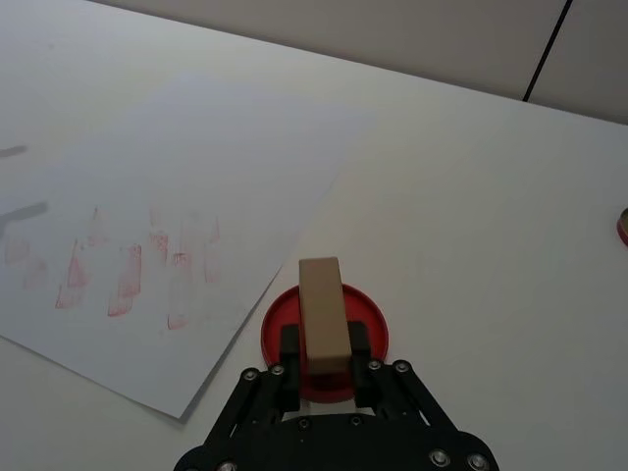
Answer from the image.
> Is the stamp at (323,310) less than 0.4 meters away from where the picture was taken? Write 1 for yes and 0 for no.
1
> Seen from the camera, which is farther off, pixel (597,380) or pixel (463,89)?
Pixel (463,89) is the farther one.
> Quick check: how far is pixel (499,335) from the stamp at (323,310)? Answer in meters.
My estimate is 0.119 meters.
